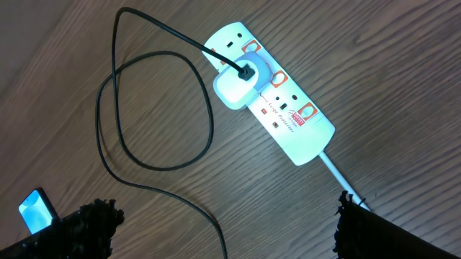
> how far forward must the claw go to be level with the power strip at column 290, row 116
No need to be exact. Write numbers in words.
Twenty centimetres.
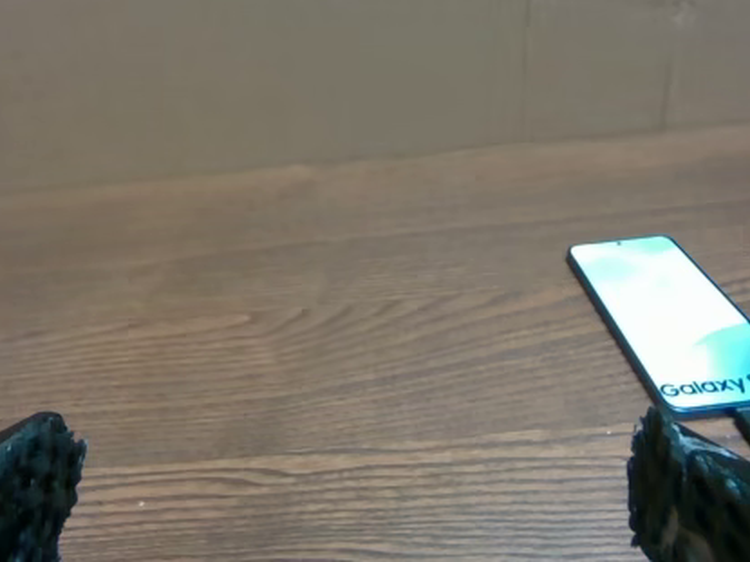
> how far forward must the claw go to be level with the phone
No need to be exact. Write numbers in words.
Eighteen centimetres.
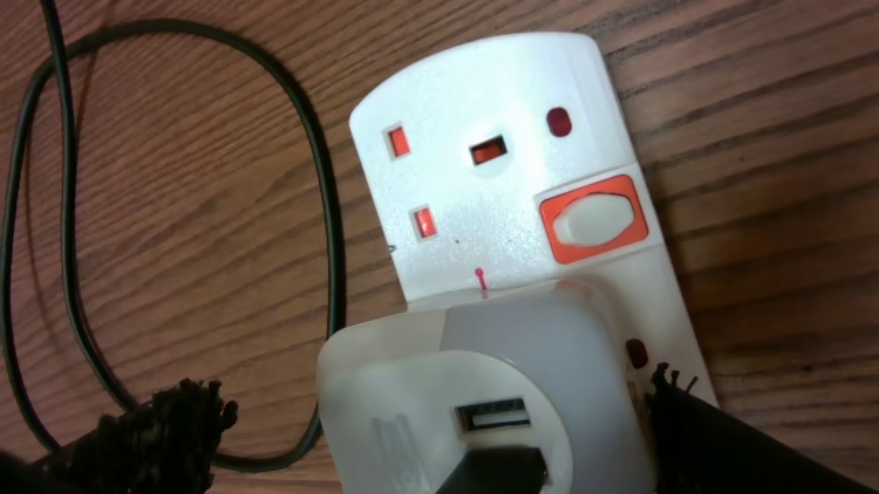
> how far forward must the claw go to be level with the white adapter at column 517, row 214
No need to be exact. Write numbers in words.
Three centimetres.
